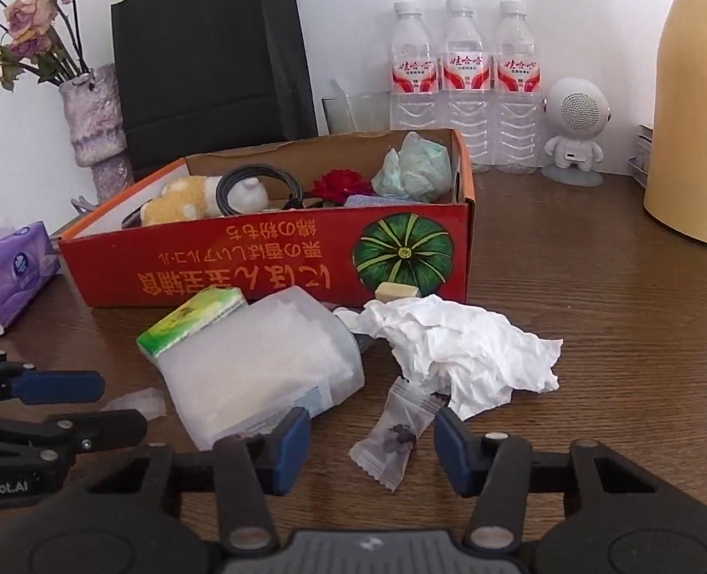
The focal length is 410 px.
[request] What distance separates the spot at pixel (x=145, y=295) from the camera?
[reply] about 11.6 in
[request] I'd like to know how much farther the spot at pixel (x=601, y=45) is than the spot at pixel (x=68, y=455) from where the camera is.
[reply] about 10.9 in
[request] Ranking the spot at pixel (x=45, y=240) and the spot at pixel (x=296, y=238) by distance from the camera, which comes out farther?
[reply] the spot at pixel (x=45, y=240)
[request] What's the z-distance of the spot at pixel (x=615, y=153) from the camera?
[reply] about 18.3 in
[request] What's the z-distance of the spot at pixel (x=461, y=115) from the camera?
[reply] about 17.9 in
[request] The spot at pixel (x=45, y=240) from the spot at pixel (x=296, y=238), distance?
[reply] about 14.5 in
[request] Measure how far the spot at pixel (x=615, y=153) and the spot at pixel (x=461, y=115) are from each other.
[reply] about 9.1 in
